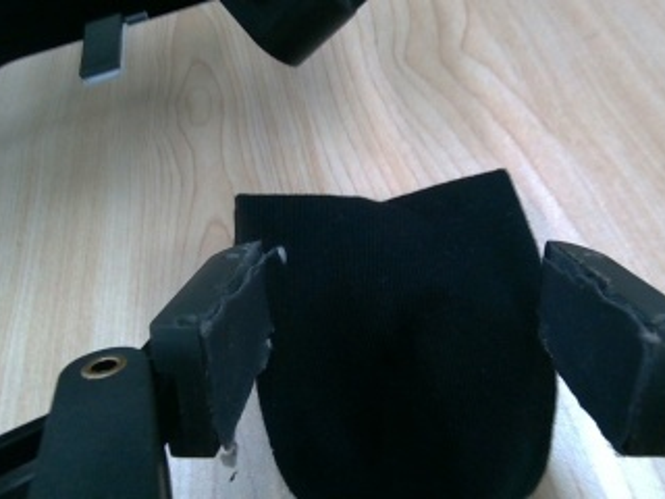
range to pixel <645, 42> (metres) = 0.171
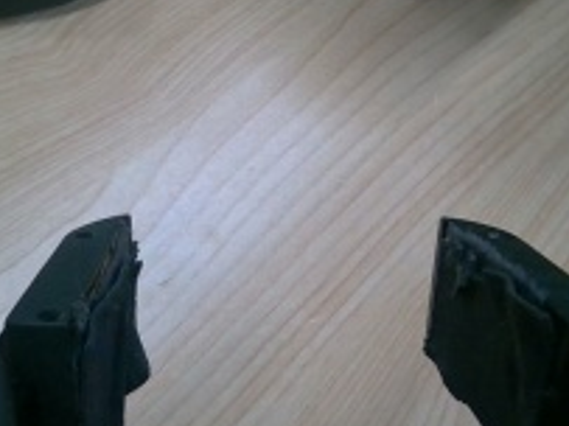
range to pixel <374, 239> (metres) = 0.197
